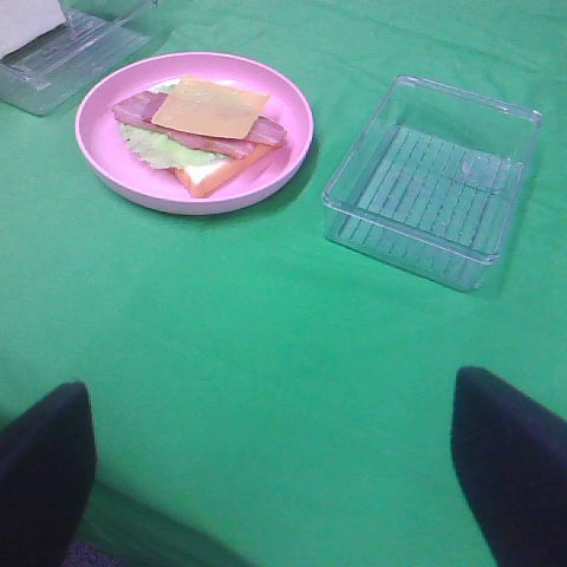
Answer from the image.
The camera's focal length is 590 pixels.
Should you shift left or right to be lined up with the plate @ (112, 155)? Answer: left
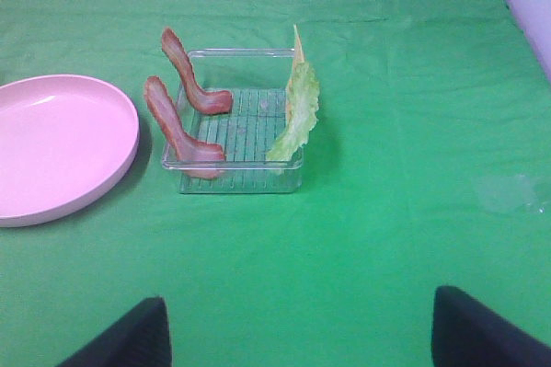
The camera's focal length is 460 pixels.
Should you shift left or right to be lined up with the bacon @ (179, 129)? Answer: left
